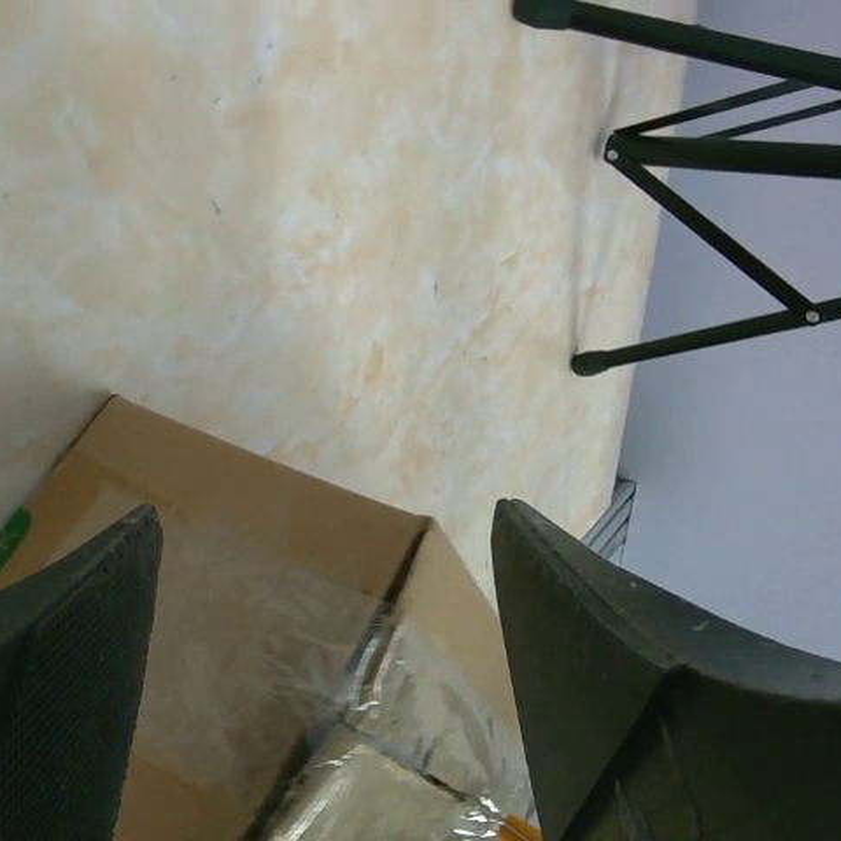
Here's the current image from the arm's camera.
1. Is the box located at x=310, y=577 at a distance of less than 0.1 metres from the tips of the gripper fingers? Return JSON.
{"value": true}
